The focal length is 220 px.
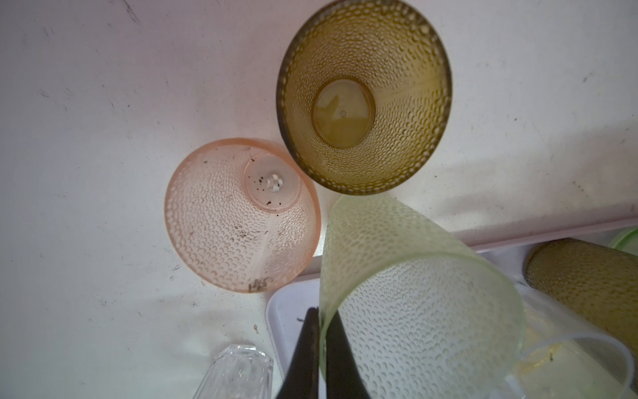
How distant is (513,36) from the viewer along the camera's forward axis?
6.09 inches

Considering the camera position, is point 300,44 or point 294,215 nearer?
point 300,44

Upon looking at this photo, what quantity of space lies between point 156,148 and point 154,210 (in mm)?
49

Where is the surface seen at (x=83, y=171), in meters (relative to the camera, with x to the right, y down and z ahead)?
(-0.184, -0.018, 0.173)

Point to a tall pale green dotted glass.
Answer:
[414,311]

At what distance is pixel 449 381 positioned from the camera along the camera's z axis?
100 mm

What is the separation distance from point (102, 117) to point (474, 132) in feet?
0.910

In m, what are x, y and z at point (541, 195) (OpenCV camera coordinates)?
(0.186, 0.000, 0.188)

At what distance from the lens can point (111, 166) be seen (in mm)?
172

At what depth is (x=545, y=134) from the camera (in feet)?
0.570

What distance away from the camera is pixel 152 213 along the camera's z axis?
0.184m

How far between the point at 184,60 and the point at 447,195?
0.720 ft

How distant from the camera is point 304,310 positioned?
21.4cm

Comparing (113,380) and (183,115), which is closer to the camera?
(183,115)

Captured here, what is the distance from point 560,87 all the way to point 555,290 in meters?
0.143

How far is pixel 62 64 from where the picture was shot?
0.501 ft

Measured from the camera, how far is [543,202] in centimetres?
19.0

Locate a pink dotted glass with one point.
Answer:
[224, 224]

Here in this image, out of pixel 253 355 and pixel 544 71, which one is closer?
pixel 544 71
